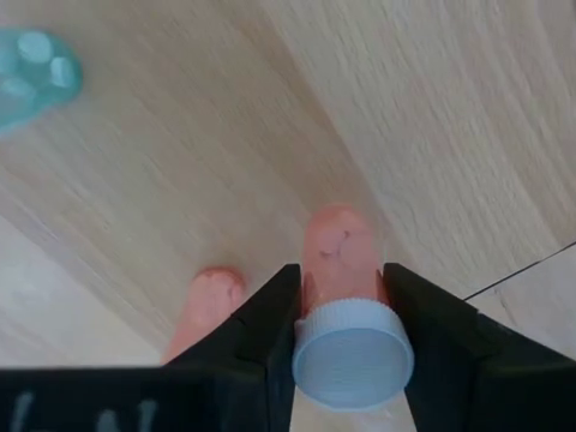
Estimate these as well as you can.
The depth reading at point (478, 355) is 59 mm.
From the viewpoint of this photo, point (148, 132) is 134 mm away.
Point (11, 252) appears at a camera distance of 206 mm.
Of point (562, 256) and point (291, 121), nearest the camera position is point (291, 121).
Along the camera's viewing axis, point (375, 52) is 124 mm out.
